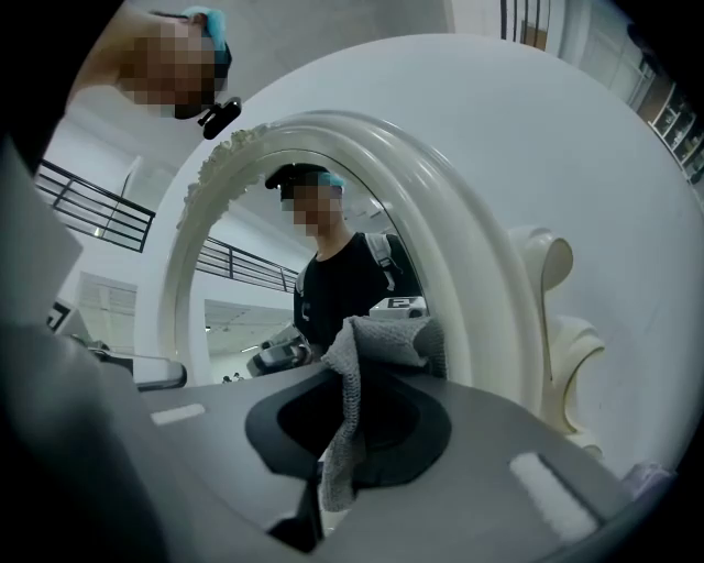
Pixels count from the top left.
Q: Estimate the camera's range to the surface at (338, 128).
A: Maybe 0.14 m.
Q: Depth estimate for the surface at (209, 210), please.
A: Close to 0.28 m.
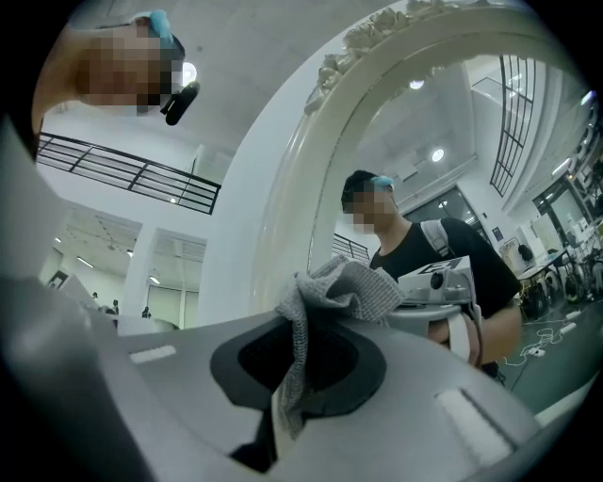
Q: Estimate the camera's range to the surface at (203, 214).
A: Maybe 2.09 m.
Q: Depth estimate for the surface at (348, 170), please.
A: Close to 0.15 m.
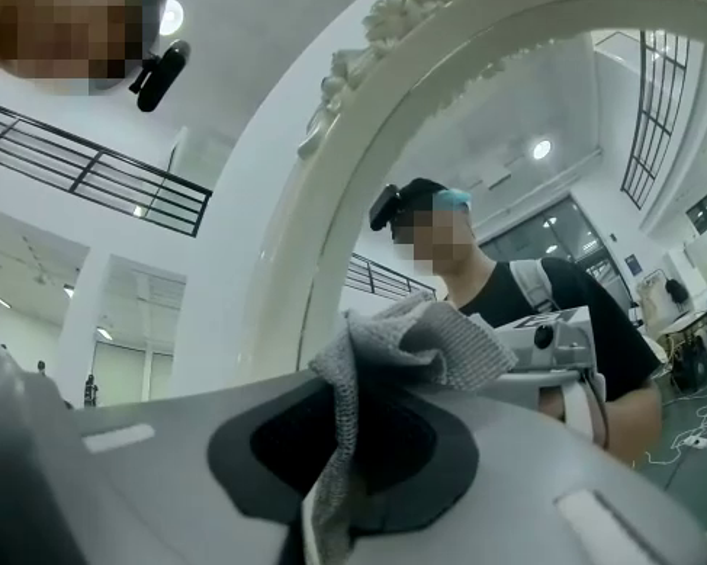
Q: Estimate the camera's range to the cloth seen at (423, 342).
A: Maybe 0.10 m.
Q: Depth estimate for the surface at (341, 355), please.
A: Close to 0.10 m.
